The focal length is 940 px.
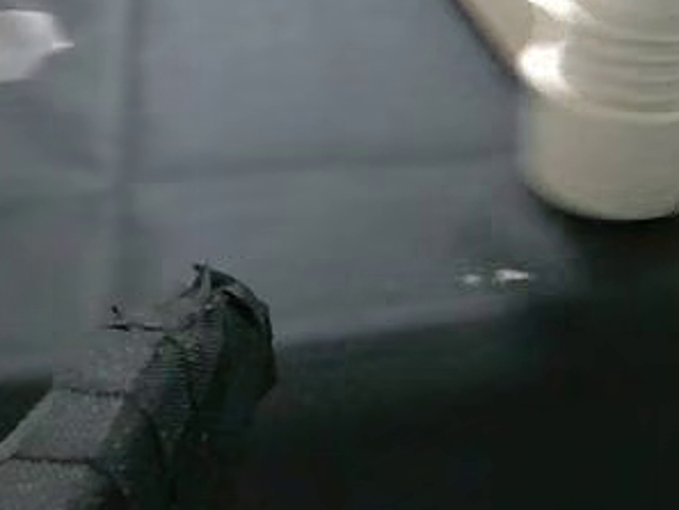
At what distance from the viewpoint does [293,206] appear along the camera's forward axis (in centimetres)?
29.9

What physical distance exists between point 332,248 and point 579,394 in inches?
3.35

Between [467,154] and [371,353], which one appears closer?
[371,353]

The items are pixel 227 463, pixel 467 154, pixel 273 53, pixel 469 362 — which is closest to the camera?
pixel 227 463

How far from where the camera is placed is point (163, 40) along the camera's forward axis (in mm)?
395

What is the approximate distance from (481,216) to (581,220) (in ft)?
0.103

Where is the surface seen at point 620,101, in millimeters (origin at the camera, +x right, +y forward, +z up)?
(73, 234, 40)

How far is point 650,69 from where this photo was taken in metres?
0.224

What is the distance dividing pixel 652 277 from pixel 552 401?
47 mm

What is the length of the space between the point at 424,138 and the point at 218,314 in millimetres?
240

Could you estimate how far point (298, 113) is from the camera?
1.129ft

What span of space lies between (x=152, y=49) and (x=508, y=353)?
0.218 metres

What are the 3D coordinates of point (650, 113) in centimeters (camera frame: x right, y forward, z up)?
(8.1, 23.4, 3.7)

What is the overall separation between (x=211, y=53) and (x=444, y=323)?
0.184 m

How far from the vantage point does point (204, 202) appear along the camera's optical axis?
304 millimetres

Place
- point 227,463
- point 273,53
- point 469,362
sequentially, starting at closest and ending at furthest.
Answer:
point 227,463 → point 469,362 → point 273,53

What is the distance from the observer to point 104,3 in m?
0.424

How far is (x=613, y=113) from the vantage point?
236 millimetres

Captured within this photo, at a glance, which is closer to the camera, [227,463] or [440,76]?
[227,463]

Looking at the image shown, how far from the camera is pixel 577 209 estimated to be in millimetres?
266

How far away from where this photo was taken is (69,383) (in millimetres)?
80

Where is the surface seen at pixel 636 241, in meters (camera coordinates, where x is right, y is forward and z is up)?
(0.087, 0.264, 0.004)
